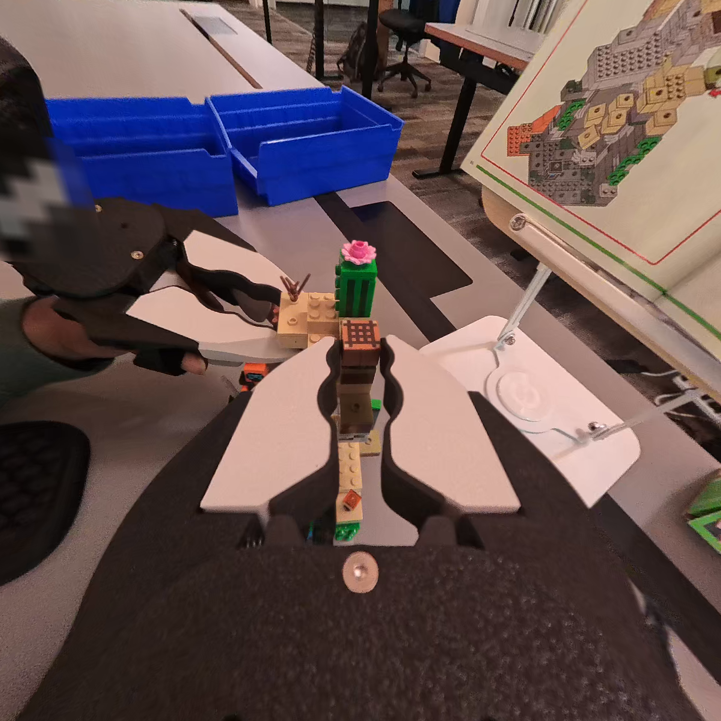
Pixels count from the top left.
The range from the camera to pixel column 704, row 370 is 173 millimetres.
A string stretched from pixel column 704, row 370 to pixel column 32, row 510 would measure 460 millimetres.
The camera's distance to pixel column 490, row 376 comes out to 356 millimetres.
Weighing pixel column 684, row 294 against pixel column 179, row 190 for camera distance, the nearer is pixel column 684, row 294.
